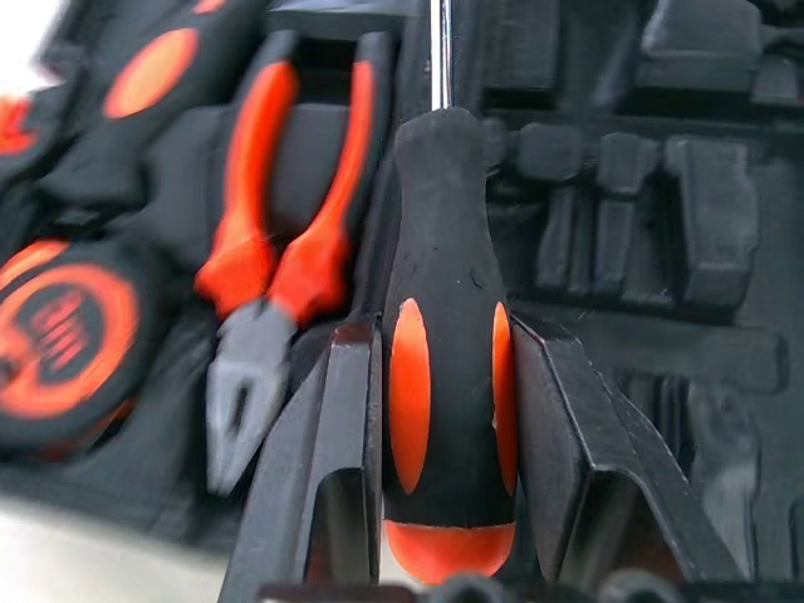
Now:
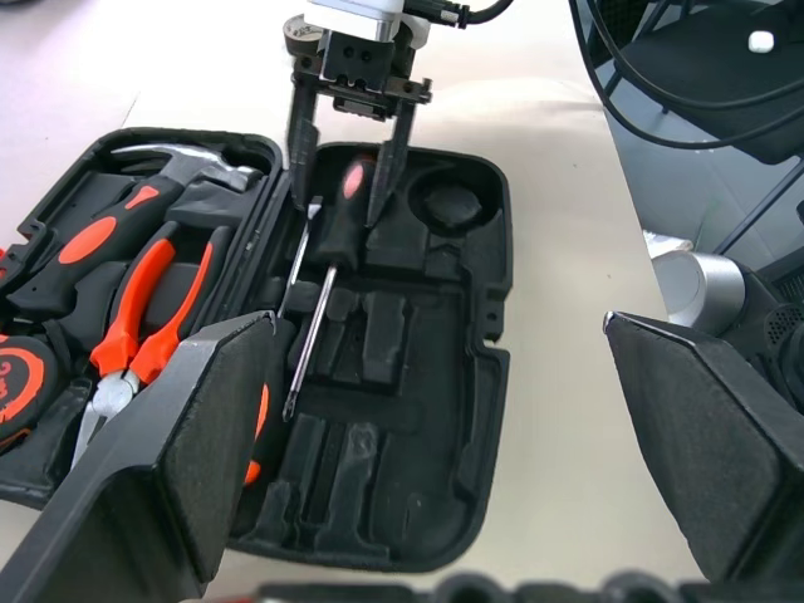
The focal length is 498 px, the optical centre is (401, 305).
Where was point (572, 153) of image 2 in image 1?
out of view
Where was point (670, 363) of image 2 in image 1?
on the gripper
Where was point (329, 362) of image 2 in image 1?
[617, 271]
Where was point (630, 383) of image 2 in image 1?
on the gripper
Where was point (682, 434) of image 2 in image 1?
on the gripper
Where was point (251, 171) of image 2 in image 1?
out of view
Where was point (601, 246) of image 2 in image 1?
out of view
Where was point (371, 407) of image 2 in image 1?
[692, 347]
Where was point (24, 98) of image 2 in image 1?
out of view
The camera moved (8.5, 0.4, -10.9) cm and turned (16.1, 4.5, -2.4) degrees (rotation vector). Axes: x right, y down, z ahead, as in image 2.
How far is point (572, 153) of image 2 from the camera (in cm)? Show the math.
Same point in image 1: out of view, so can't triangulate
Depth ≈ 36.2 cm
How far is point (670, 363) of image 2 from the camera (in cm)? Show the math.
Same point in image 1: it moves with the camera, so can't triangulate
Depth ≈ 8.0 cm
